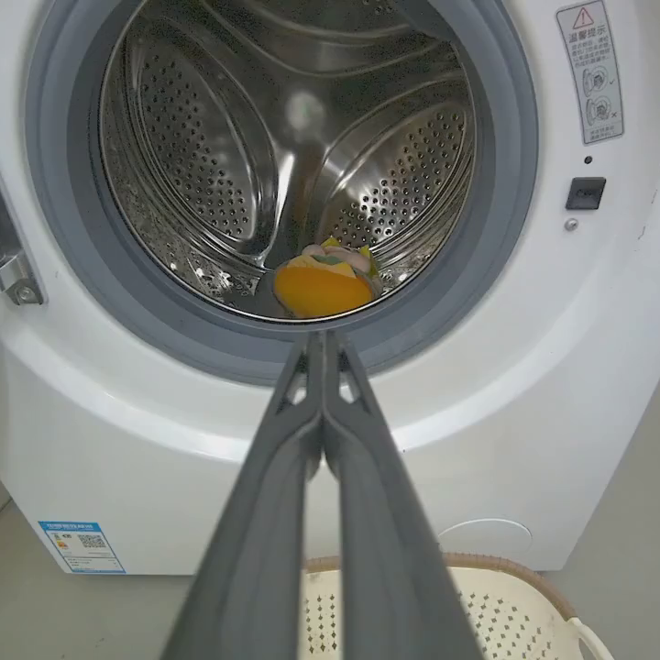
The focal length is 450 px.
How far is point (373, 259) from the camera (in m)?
0.633
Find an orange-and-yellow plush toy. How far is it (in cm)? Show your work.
Location: (324, 282)
Endpoints: (277, 297), (374, 261)
Size in the image = sqrt((374 - 277)^2 + (297 - 261)^2) = 103 px
Actual size: about 14.4 cm
Depth = focal length * actual size / size in the image = 450 * 14.4 / 103 = 62.9 cm
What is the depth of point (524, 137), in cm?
28.0
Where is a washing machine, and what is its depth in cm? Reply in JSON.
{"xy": [48, 166], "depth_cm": 29.4}
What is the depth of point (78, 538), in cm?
49.9
